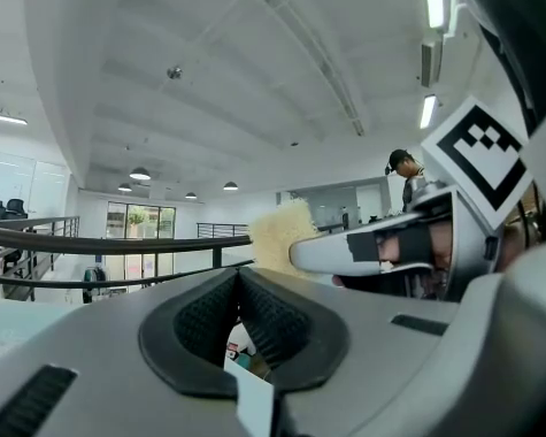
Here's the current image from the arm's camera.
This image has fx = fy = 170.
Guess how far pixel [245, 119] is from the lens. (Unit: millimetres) 3532 millimetres.
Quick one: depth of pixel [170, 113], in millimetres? 2822 millimetres.
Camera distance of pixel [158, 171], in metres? 4.969 metres.
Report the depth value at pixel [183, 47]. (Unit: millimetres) 1497 millimetres.
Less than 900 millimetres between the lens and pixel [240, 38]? No.
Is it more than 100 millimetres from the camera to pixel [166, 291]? No.
